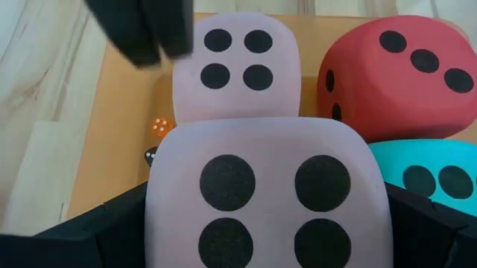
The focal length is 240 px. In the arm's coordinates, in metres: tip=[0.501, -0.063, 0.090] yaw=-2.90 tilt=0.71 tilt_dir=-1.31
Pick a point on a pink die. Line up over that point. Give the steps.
Pink die: at (264, 201)
Where the gripper would land: (262, 178)
Error right in the image ~ -0.002 m
Error up in the image ~ -0.014 m
Image right, in the arm's axes = (cos(yaw), sin(yaw)) = (cos(-2.90), sin(-2.90)) = (-0.971, -0.239)
Image up, in the arm's axes = (-sin(yaw), cos(yaw)) = (0.239, -0.971)
Move = error right * image right + error up * image up = -0.002 * (-0.971, -0.239) + (-0.014) * (0.239, -0.971) = (-0.001, 0.014) m
Target = tip + move = (0.501, -0.063) + (-0.001, 0.014) = (0.500, -0.049) m
Distance to move = sqrt((-0.001)**2 + 0.014**2) = 0.014 m
Lined up already (within 0.02 m)? 0.014 < 0.02, so yes
